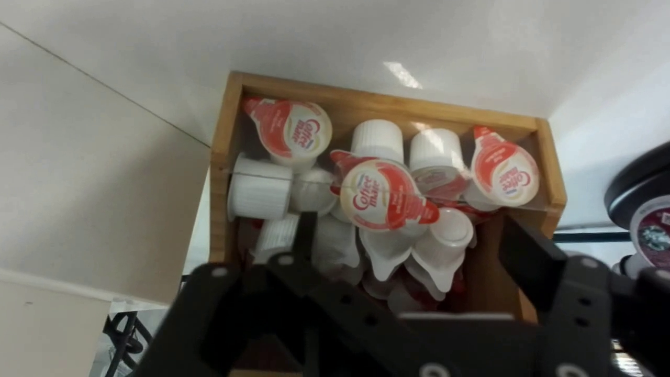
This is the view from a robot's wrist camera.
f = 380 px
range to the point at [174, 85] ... 20.0 centimeters
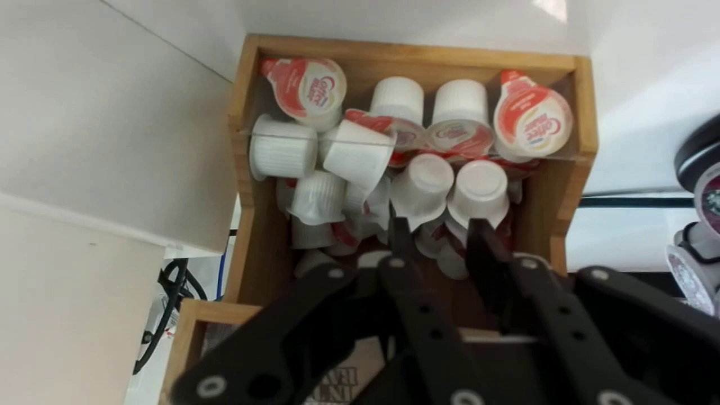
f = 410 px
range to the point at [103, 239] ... 19.8 centimeters
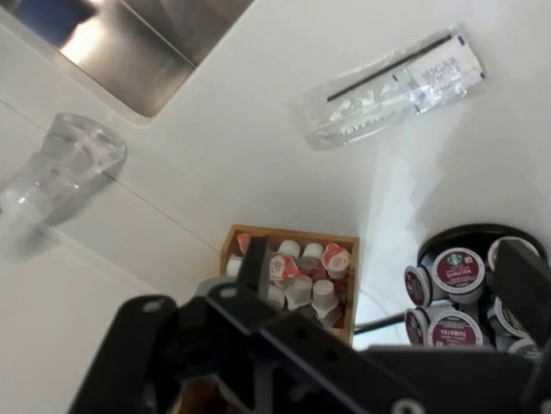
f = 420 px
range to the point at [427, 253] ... 48.5 centimeters
